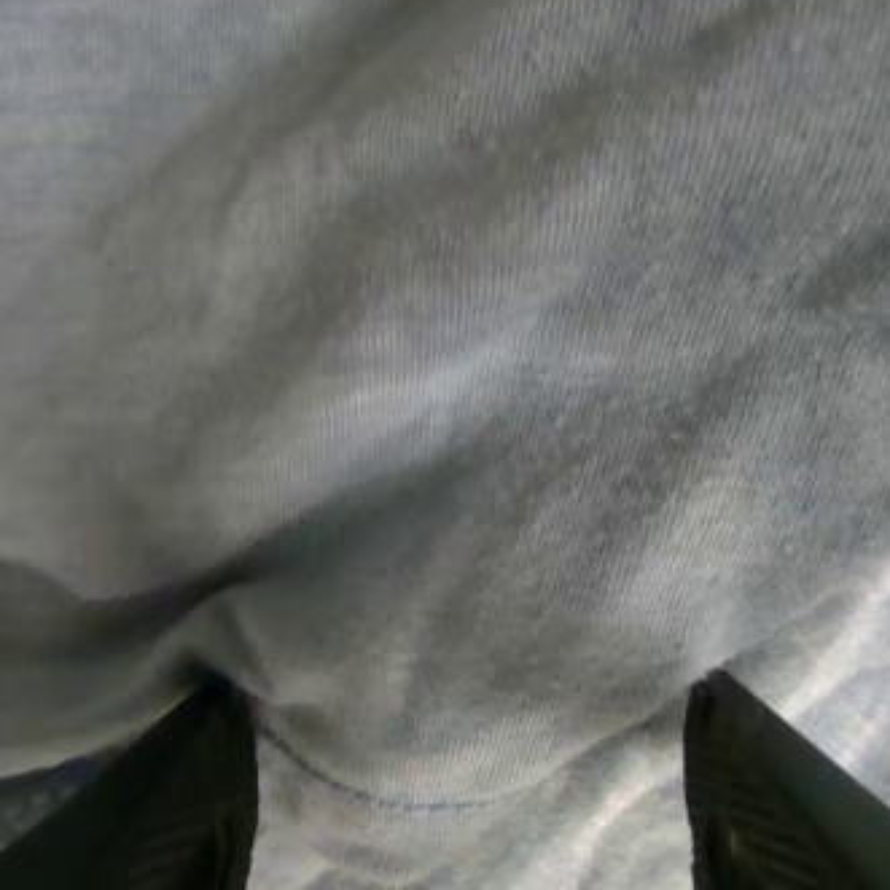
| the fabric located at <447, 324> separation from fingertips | 0.047 m |
